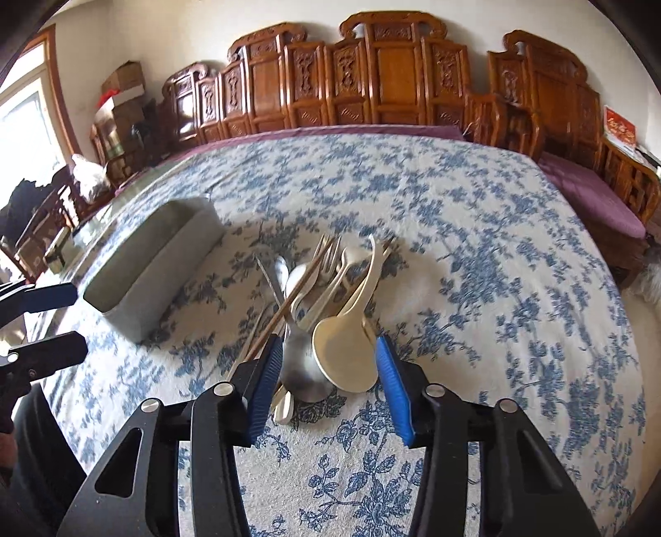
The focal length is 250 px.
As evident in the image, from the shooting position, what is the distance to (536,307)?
7.13 inches

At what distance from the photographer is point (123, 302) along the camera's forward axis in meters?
0.18

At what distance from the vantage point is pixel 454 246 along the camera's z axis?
0.25 meters

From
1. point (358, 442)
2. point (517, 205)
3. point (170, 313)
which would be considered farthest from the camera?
point (517, 205)

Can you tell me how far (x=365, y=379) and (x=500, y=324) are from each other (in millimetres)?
129

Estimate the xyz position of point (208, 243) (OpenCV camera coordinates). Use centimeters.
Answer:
(-15.5, -4.5, 30.0)

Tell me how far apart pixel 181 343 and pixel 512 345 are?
0.30m

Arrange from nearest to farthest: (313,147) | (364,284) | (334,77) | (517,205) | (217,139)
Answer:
(364,284)
(517,205)
(313,147)
(334,77)
(217,139)

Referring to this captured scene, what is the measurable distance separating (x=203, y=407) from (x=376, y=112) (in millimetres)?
1295

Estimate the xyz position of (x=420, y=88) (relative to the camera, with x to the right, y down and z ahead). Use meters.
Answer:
(0.421, -0.880, 0.874)

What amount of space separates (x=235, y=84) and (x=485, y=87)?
137.1cm

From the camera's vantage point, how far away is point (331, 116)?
1.10m

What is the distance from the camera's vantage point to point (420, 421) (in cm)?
6.4

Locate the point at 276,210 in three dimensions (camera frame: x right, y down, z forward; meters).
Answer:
(-0.075, -0.097, 0.347)

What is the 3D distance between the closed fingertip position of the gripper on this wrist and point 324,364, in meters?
0.02

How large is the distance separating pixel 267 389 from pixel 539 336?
220 mm

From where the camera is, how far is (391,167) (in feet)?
1.32

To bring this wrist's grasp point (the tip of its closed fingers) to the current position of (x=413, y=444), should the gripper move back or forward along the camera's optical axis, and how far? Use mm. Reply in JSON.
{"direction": "back", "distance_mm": 70}

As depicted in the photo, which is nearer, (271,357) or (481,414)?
(481,414)

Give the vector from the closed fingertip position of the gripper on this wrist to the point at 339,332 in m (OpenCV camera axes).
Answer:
(0.006, 0.001, 0.046)

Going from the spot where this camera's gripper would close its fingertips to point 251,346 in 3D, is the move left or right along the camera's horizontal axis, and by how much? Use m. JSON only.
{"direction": "left", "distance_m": 0.066}

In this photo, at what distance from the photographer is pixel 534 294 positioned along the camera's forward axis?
7.51 inches

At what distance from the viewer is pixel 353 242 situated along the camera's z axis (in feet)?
0.90

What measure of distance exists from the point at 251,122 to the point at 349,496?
1.60 metres

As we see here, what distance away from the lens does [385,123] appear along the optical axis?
103.7 cm

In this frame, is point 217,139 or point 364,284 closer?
point 364,284

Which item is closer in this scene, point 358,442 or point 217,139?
point 358,442
